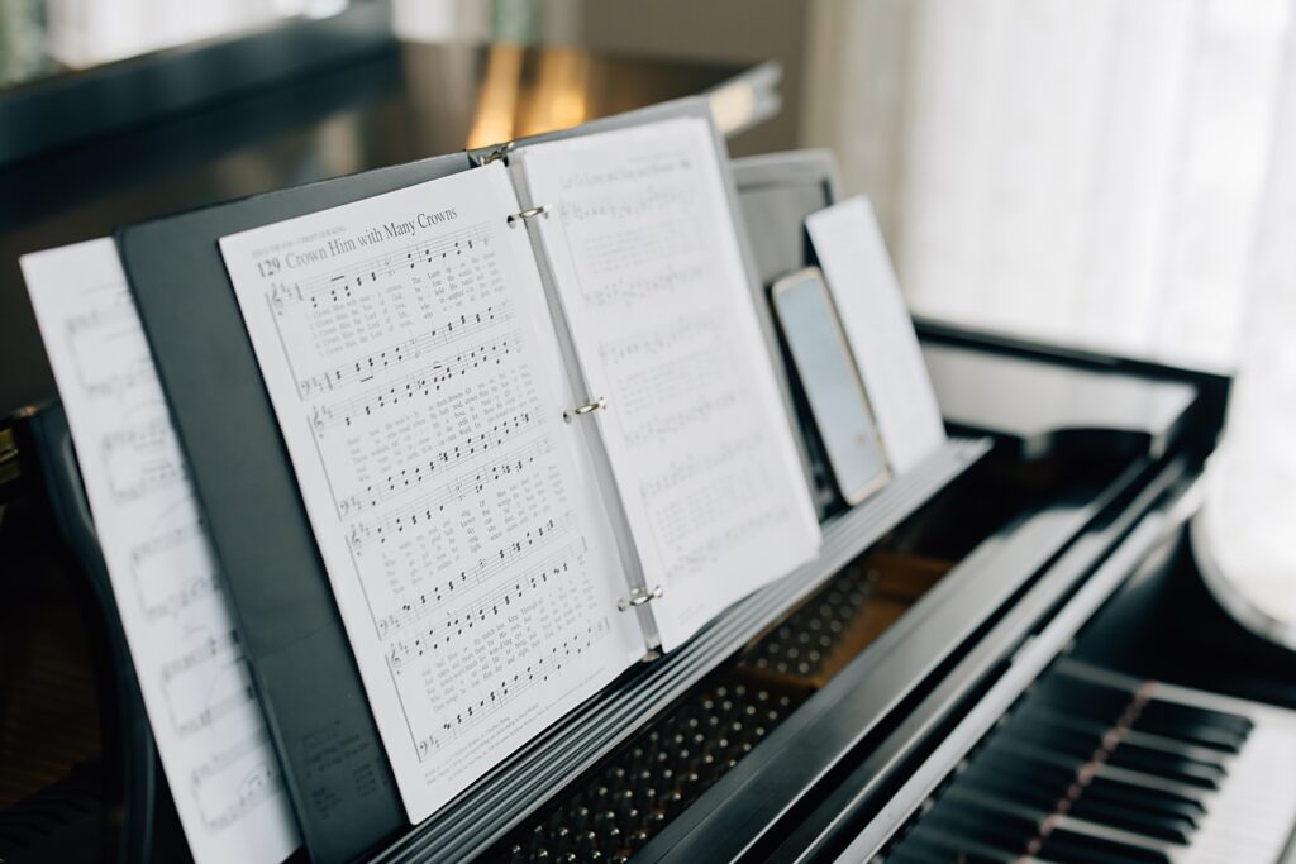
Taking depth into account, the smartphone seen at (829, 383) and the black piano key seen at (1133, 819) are 0.314 metres apart.
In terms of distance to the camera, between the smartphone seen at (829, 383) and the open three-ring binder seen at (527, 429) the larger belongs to the smartphone.
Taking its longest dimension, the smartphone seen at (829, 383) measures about 0.129 metres.
